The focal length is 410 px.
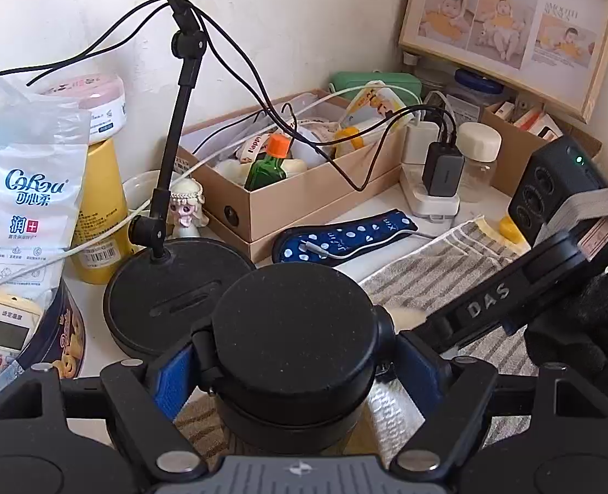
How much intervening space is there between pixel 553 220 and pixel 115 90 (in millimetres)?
378

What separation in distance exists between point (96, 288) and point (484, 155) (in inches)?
20.92

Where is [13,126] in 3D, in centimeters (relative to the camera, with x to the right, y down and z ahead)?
(-19.5, -8.1, 21.6)

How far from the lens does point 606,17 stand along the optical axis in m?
0.42

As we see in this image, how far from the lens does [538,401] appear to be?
7.3cm

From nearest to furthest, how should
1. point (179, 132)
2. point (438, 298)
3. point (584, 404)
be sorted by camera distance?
point (584, 404) < point (179, 132) < point (438, 298)

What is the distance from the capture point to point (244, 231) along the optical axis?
0.44 m

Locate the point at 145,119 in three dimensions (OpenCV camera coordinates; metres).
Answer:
(-0.198, -0.159, 0.469)

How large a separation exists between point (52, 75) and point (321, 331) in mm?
407

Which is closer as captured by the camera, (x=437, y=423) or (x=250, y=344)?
(x=437, y=423)

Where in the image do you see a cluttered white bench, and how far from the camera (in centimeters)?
(487, 202), 58.4 centimeters

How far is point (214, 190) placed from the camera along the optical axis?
439 mm

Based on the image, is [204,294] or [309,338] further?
[204,294]

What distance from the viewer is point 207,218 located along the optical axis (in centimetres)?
45.9

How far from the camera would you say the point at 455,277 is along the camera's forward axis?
45.2 cm

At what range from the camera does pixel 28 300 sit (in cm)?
26.7

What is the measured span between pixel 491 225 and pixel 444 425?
53.2 centimetres

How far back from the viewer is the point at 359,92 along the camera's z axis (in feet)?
1.94
